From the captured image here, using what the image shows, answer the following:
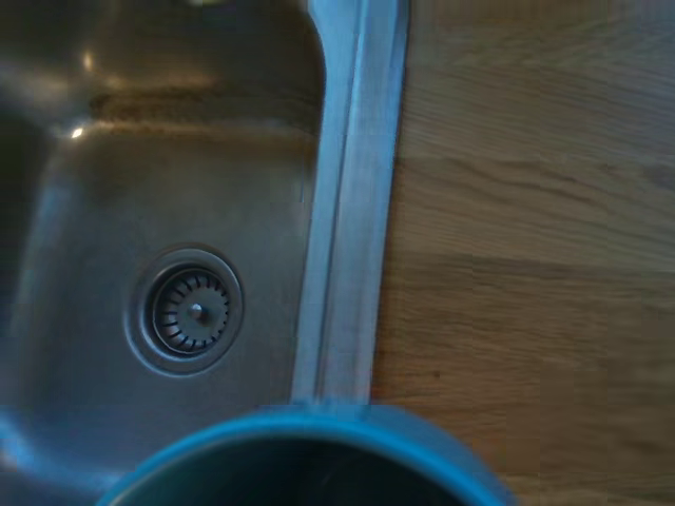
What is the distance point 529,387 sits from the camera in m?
0.305

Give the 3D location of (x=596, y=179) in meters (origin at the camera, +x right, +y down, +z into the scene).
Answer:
(0.122, -0.038, 0.311)

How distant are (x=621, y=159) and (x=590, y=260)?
0.170 ft

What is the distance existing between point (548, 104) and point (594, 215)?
2.41 inches

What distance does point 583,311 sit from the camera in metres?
0.304

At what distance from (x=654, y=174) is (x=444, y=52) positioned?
123mm

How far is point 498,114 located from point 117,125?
0.227 metres

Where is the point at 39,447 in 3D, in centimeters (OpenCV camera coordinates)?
(-17.8, 11.1, 37.0)

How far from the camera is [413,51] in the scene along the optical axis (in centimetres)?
34.3

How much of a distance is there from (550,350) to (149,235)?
0.760ft

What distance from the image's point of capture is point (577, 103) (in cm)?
31.9

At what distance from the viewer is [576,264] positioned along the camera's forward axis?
308 millimetres

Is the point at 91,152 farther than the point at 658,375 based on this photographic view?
Yes

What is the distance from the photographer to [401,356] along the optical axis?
0.321 meters

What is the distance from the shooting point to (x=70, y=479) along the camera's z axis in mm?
360

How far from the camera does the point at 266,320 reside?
13.59 inches

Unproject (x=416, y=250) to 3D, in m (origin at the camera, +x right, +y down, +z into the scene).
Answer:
(0.036, -0.003, 0.327)

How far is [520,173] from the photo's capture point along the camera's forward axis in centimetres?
32.1

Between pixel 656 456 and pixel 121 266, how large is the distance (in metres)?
0.298
